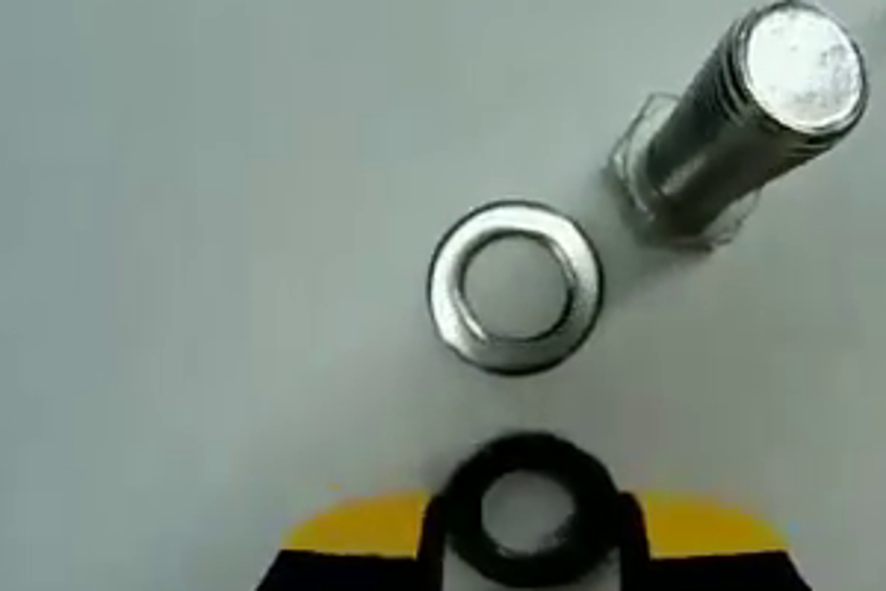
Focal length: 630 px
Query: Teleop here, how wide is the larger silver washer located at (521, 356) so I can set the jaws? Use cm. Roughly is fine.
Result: 4 centimeters
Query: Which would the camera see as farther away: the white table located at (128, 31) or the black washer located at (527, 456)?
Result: the white table
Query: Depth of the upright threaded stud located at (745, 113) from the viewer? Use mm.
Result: 70 millimeters
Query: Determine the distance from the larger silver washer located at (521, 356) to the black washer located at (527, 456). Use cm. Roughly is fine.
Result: 2 centimeters
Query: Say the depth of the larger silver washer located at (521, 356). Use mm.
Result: 128 millimeters
